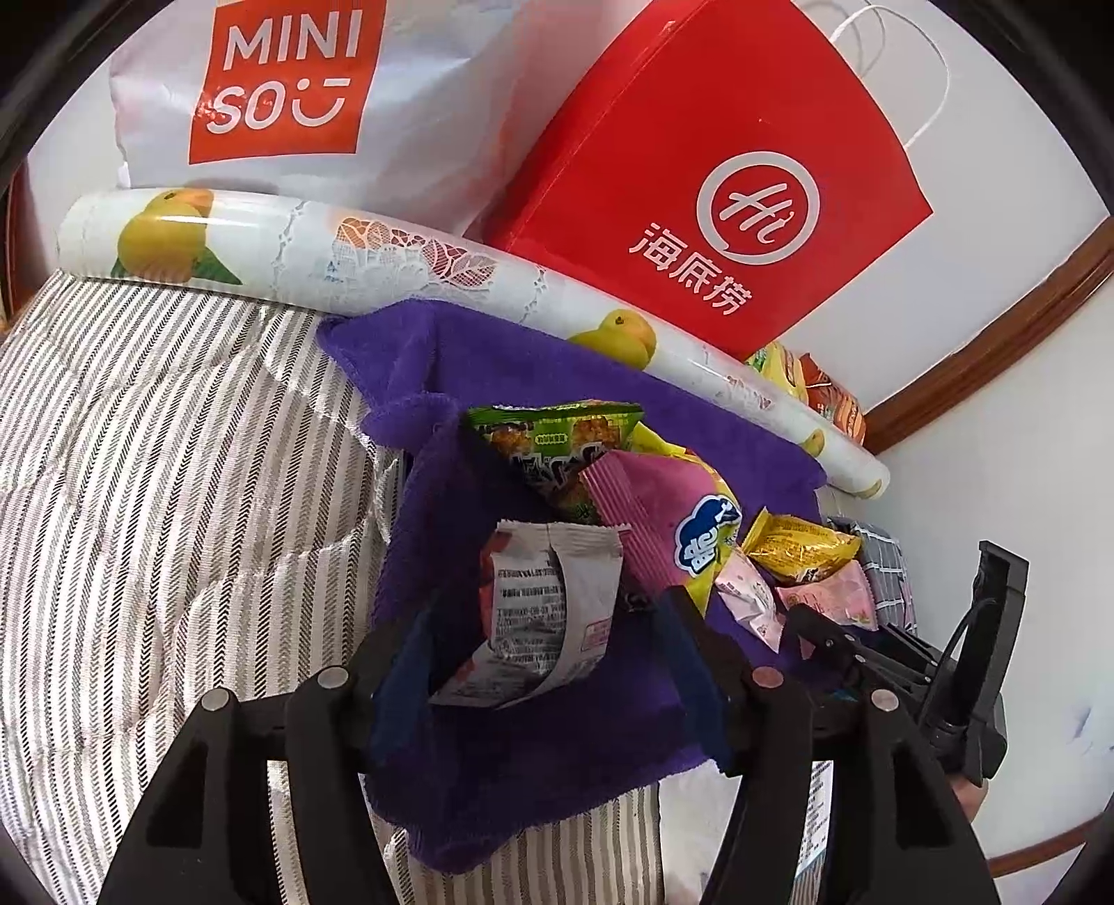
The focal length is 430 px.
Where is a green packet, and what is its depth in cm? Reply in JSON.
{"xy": [551, 444], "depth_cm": 17.2}
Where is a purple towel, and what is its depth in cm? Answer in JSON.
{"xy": [473, 777], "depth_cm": 10.3}
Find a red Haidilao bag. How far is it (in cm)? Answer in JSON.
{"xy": [721, 174], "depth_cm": 18.0}
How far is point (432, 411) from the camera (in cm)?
14.6
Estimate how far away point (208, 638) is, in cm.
10.5
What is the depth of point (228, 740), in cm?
4.9
